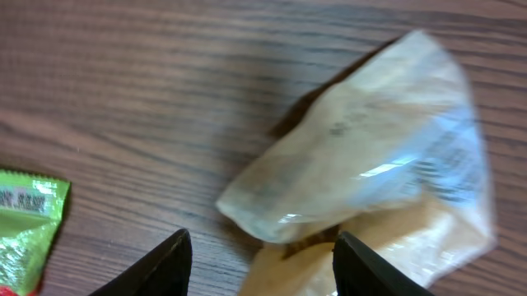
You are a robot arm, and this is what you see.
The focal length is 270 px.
Input: How far are the tips of the gripper jaws from the green snack packet located at (31, 193) (inches)?
Output: 6.1 inches
